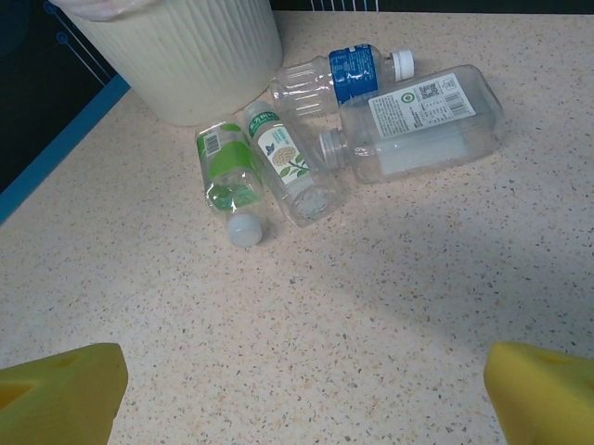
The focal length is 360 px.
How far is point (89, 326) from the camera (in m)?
0.38
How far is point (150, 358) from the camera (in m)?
0.34
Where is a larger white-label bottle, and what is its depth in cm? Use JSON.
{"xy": [436, 122], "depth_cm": 32.2}
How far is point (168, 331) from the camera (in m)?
0.35
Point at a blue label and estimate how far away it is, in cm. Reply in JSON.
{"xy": [351, 64], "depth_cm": 38.7}
